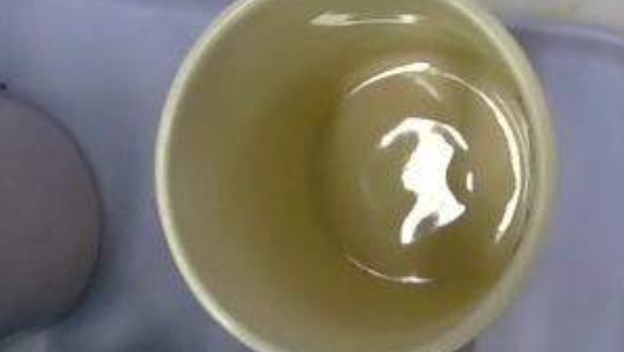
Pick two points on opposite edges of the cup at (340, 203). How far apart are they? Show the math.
Real size ≈ 7.8 cm
Edge pixels: (166, 104), (510, 300)
Size in the image = √((510 - 166)² + (300 - 104)²) = 396 px
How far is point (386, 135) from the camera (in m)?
0.24
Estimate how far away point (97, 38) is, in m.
0.27
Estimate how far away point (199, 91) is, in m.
0.17
